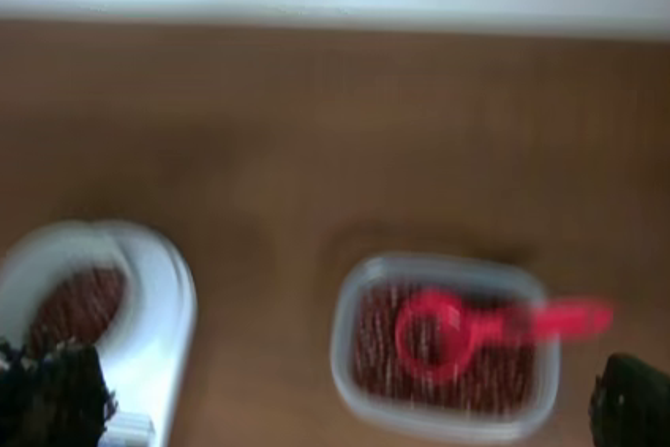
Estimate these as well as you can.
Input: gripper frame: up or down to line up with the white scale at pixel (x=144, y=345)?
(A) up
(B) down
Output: (B) down
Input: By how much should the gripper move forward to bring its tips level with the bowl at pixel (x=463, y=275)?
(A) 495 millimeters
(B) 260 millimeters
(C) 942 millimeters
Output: (B) 260 millimeters
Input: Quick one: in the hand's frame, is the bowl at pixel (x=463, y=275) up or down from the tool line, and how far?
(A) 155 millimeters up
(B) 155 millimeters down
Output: (B) 155 millimeters down
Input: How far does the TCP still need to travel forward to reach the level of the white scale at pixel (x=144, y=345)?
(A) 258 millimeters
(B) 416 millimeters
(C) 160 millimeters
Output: (A) 258 millimeters
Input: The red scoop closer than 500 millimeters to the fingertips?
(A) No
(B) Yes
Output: (B) Yes
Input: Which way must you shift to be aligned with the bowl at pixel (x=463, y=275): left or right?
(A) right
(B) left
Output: (A) right
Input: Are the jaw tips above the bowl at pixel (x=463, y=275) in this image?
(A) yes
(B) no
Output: (B) no
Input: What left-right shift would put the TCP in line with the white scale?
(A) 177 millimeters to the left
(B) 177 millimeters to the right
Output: (A) 177 millimeters to the left
